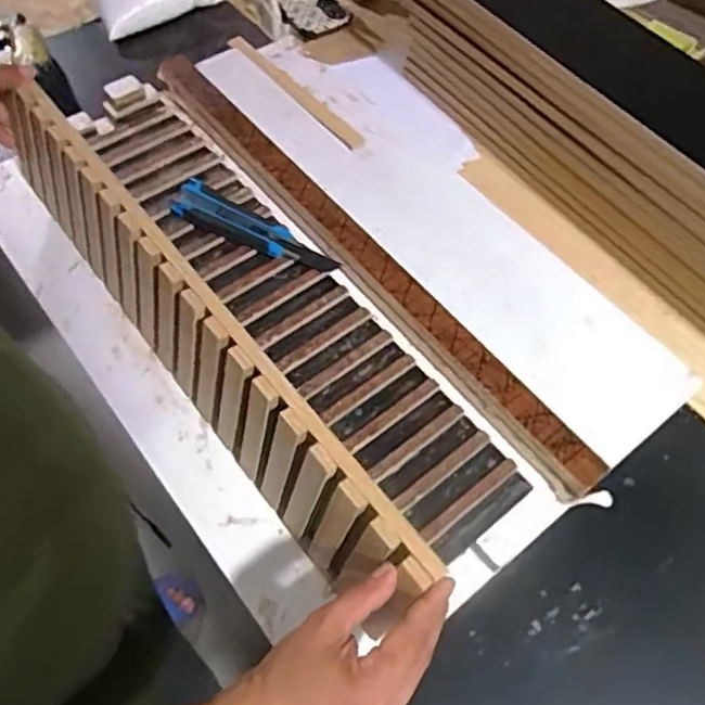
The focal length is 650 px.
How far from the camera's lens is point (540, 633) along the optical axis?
0.495 metres

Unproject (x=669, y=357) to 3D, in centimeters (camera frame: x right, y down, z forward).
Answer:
(28.8, 0.4, 59.6)

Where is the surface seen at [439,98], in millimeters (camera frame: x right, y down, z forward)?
(105, -305, 787)

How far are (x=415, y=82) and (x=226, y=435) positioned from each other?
0.517 m

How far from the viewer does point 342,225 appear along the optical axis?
62.8cm

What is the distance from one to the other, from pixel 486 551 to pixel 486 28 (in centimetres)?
49.6

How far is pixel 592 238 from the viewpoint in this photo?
703 mm

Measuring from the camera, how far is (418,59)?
2.586ft

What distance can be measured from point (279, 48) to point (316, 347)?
0.436 m

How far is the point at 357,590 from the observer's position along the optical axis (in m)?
0.389

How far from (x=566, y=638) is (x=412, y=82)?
64.1 centimetres

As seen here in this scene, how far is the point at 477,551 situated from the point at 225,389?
229 millimetres

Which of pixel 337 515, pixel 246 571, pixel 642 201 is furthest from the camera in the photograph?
pixel 642 201

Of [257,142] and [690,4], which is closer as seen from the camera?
[257,142]

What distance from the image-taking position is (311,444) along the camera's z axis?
1.402 ft

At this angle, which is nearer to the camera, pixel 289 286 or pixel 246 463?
pixel 246 463

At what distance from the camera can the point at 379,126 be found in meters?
0.740

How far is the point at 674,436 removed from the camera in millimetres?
579

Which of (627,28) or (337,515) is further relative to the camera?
(627,28)

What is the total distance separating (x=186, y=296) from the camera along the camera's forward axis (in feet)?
1.578

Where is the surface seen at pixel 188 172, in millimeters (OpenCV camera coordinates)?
(-167, -183, 665)

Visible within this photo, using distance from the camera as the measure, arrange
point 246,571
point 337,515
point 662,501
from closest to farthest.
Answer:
point 337,515 → point 246,571 → point 662,501

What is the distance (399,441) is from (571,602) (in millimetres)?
181
